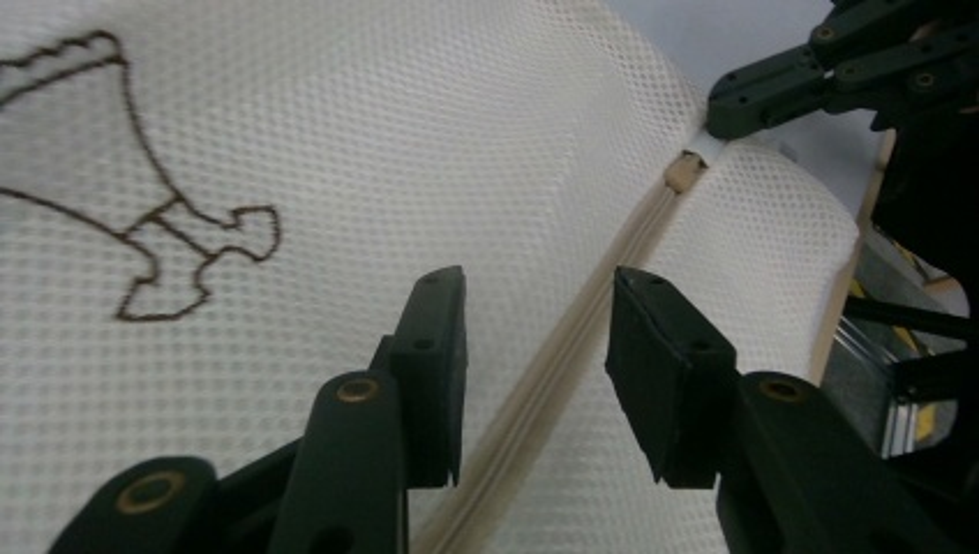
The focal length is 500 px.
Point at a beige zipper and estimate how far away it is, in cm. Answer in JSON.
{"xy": [458, 532], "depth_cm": 10.0}
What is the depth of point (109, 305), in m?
0.10
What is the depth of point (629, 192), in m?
0.19
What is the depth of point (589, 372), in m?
0.15
